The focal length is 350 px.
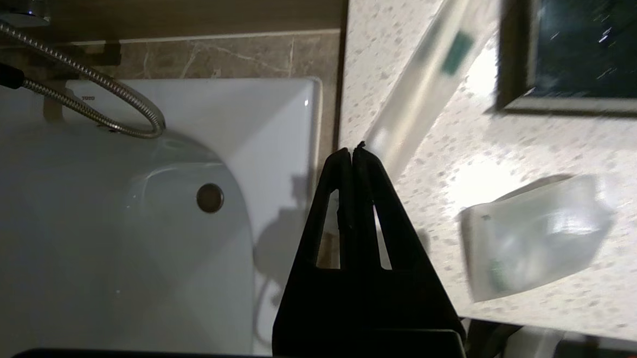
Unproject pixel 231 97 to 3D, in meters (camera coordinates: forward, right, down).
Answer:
(0.556, -0.136, -0.129)

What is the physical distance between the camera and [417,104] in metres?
0.230

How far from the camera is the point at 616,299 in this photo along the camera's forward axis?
0.199 m

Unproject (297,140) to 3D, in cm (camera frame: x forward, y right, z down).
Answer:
(52.6, -3.0, -5.9)

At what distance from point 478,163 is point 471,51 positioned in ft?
0.234

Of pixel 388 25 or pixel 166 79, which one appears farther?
pixel 166 79

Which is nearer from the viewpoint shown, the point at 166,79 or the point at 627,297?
the point at 627,297

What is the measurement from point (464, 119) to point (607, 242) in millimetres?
108

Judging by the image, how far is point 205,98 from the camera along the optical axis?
569 mm

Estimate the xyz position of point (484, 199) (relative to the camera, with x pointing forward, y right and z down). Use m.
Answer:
(0.219, 0.105, 0.013)

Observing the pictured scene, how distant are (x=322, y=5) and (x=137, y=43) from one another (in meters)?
0.367

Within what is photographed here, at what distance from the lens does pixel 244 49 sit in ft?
1.895

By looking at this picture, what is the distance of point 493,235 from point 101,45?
0.725 metres

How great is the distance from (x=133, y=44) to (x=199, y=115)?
20.6 cm

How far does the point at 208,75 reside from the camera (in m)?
0.591

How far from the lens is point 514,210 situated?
20.1 cm

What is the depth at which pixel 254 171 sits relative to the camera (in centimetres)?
53.9

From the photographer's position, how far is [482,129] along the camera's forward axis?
0.220 meters

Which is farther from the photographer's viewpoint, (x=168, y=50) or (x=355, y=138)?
(x=168, y=50)

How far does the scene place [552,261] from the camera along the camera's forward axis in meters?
0.198

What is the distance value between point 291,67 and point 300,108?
3.06 inches
